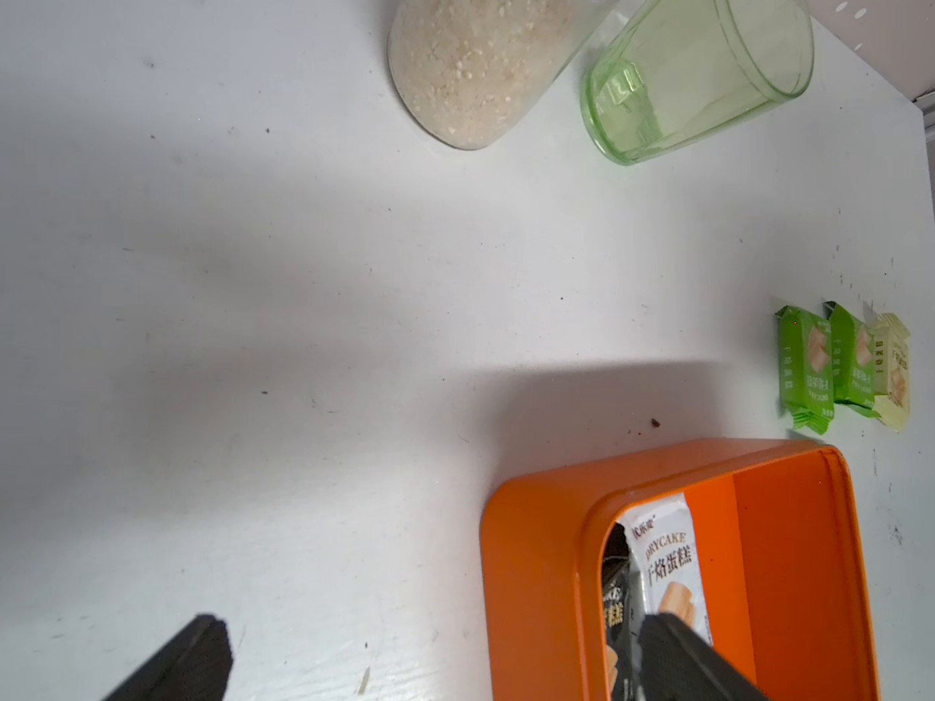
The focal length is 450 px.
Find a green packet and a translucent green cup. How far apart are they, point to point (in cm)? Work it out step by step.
Green packet: pixel (802, 328), depth ≈ 30.9 cm
Translucent green cup: pixel (709, 56), depth ≈ 18.1 cm
Difference across the image ≈ 16.8 cm
Depth difference = 30.9 - 18.1 = 12.8 cm
Total distance = √(difference across the image² + depth difference²) = √(16.8² + 12.8²) = 21.1 cm
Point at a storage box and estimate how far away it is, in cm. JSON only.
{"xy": [767, 493], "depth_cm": 25.7}
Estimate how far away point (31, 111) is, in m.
0.128
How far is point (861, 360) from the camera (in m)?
0.346
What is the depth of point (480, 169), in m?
0.203
